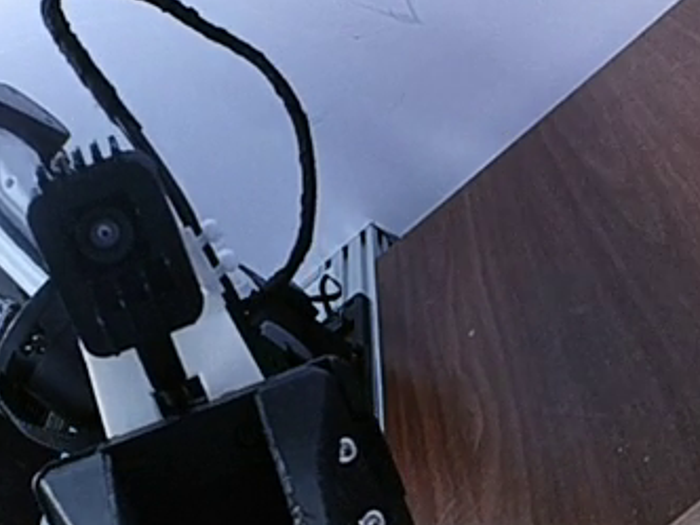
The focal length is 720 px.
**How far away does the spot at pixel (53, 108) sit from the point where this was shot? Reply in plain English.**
Measured from the camera, the spot at pixel (53, 108) is 73.4 cm away.

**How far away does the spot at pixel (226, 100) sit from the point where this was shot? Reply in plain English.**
Measured from the camera, the spot at pixel (226, 100) is 73.6 cm away.

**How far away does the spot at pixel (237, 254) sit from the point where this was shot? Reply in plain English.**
Measured from the camera, the spot at pixel (237, 254) is 85.5 cm away.

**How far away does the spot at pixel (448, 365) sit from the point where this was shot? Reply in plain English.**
Measured from the camera, the spot at pixel (448, 365) is 57.6 cm away.

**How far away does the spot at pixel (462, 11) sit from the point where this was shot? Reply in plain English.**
Measured from the camera, the spot at pixel (462, 11) is 68.0 cm away.

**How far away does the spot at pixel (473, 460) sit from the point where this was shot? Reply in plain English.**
Measured from the camera, the spot at pixel (473, 460) is 49.0 cm away.

